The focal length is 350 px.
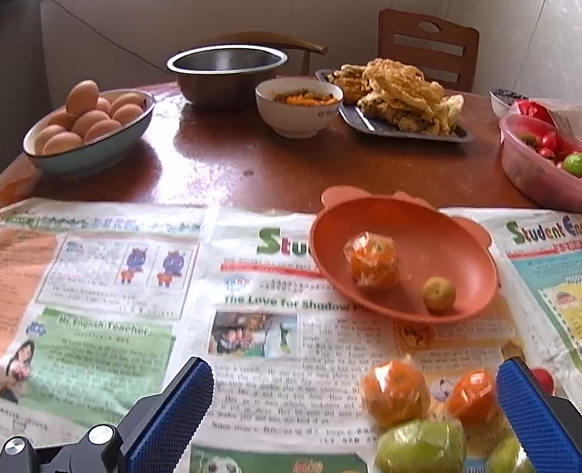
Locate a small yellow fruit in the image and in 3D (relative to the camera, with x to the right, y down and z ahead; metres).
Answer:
(439, 294), at (0.108, 0.041, 0.238)

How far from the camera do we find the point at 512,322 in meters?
0.25

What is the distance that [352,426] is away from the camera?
0.617ft

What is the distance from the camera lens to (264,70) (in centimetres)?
45.5

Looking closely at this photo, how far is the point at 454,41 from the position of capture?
104.9 centimetres

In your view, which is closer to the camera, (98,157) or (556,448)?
(556,448)

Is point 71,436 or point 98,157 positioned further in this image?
point 98,157

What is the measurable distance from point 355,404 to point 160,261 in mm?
186

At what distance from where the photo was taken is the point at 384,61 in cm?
49.4

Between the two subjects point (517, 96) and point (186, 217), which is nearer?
point (186, 217)

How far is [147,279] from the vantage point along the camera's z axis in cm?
26.4

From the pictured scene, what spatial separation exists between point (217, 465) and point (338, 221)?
0.21 m

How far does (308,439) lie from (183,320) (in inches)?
4.64

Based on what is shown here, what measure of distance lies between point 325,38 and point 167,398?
133.6 centimetres

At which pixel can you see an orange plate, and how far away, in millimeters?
(456, 250), 291 millimeters

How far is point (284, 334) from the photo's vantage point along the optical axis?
0.767 feet

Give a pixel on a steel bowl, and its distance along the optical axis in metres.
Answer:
[227,72], 0.439 metres

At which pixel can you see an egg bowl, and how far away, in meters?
[89,129], 0.353 meters

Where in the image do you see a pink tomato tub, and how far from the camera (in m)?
[548, 169], 0.334 m

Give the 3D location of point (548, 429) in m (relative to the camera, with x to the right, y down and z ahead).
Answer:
(0.064, 0.049, 0.062)

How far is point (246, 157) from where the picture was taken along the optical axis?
409 millimetres

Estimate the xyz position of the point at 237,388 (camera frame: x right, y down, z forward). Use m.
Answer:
(-0.036, 0.092, 0.203)

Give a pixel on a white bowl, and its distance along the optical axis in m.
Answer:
(299,107), 0.396 m
